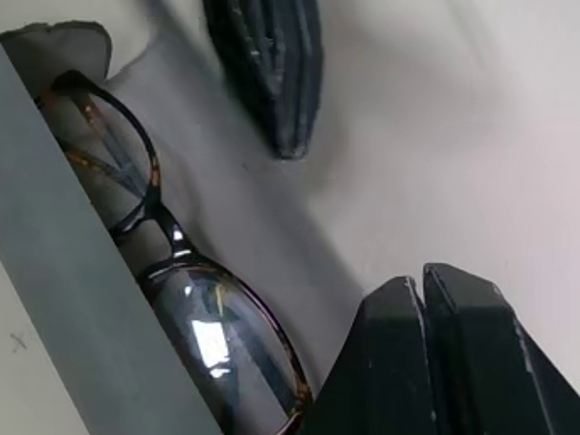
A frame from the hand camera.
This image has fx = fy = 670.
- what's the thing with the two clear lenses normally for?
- it's worn on the face, usually to help someone see more clearly.
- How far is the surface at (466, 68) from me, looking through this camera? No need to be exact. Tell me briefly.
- Its depth is about 13 inches.
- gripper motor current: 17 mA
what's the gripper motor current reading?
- 17 mA
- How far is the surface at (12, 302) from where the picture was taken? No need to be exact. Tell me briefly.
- Approximately 7 inches.
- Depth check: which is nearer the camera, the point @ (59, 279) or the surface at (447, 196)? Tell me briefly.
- That would be the point @ (59, 279).
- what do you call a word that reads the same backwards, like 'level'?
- it's called a palindrome.
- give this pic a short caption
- eyeglasses tucked behind a grey edge
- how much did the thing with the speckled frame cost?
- can't tell from a photo
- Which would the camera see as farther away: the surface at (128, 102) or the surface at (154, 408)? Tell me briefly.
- I think the surface at (128, 102).
